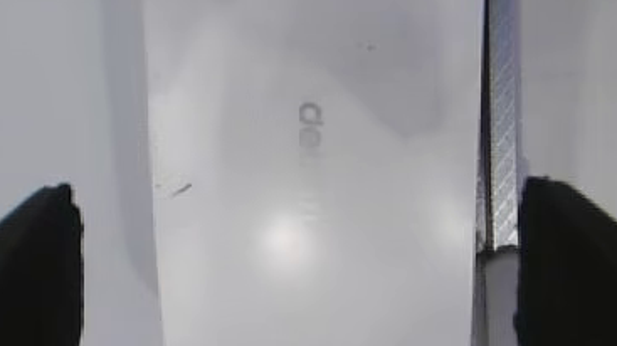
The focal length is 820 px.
Query: Tell me whether the jaws would still fall short of the eraser seen at (311,111) once pushed 70 mm along their axis.
Result: No
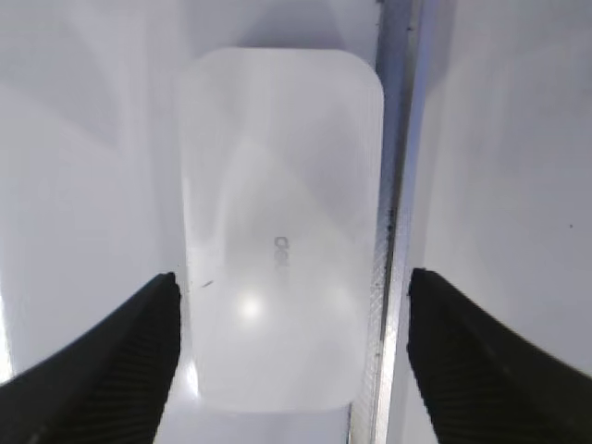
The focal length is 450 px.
Query: Tell me whether the jaws would still fall short of the frame strip seen at (394,186) once pushed 100 mm along their axis.
Result: No
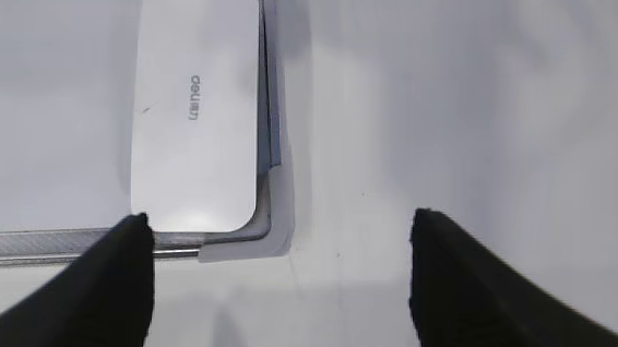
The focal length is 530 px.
Query: Tell me whether the jaws would still fall short of the white eraser seen at (194,107) once pushed 200 mm along their axis.
Result: No
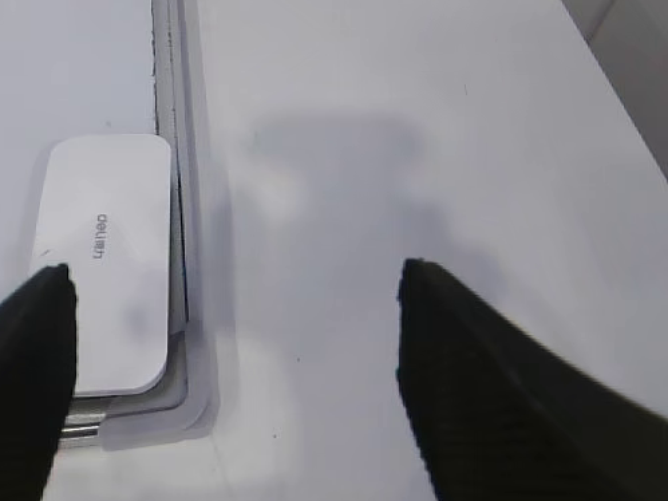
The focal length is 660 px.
Query: Tell me whether the jaws would still fall short of the white eraser once pushed 60 mm along their axis.
Result: Yes
